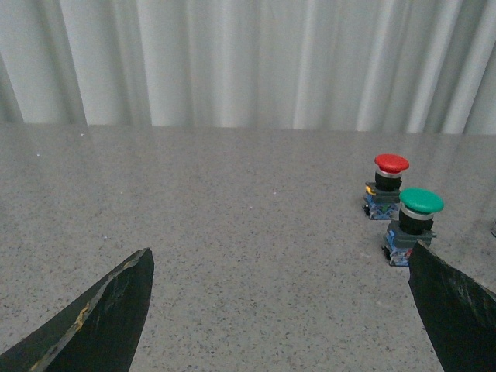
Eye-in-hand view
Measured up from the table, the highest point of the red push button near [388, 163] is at 3.0 in.
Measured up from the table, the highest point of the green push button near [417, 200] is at 3.0 in.
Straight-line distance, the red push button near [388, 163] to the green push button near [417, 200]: 3.1 in.
